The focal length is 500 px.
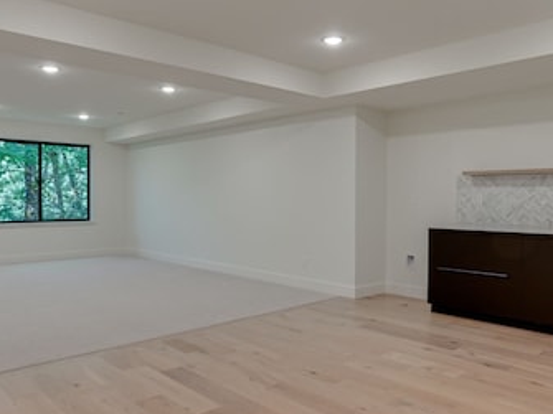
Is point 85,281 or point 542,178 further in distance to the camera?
point 85,281

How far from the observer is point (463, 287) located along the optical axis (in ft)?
16.0

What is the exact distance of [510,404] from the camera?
9.37 ft

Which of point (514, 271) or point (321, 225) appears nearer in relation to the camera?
point (514, 271)

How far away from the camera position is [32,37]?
3.53m

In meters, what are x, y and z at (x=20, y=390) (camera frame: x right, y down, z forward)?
(-1.58, 1.13, 3.15)

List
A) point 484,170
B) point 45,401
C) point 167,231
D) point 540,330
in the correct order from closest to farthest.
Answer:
1. point 45,401
2. point 540,330
3. point 484,170
4. point 167,231

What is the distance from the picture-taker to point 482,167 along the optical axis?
5.35 m

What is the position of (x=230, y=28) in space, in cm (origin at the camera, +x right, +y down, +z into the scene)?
(-37, -146, 410)

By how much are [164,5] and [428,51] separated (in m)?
2.36

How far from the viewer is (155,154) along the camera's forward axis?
954 cm

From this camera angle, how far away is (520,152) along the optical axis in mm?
5059

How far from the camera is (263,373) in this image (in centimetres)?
341

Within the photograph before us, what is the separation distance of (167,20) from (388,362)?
122 inches

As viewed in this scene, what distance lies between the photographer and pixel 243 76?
4.74 metres

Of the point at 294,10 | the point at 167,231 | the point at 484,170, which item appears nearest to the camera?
the point at 294,10

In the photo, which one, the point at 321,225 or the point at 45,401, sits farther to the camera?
the point at 321,225

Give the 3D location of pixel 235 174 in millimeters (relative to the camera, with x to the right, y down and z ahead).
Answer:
(-622, -504, 7656)

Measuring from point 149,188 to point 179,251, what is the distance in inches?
61.9

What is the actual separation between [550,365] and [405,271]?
8.53 ft

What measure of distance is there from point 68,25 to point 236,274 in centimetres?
464

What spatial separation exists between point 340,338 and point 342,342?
3.7 inches

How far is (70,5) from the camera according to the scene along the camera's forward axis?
365 cm
